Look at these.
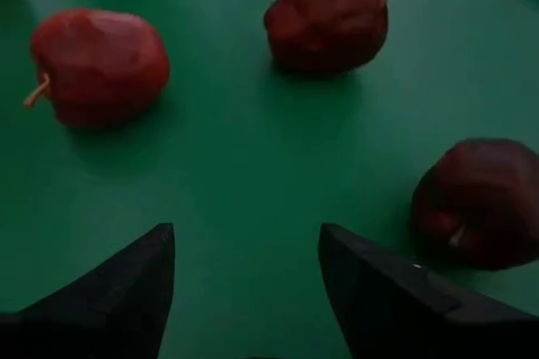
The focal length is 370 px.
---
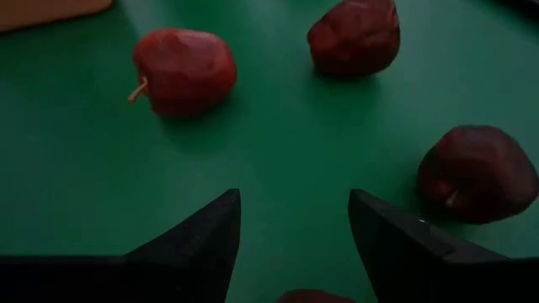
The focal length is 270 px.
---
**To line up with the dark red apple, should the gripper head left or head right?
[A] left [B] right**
B

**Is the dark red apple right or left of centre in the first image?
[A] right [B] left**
A

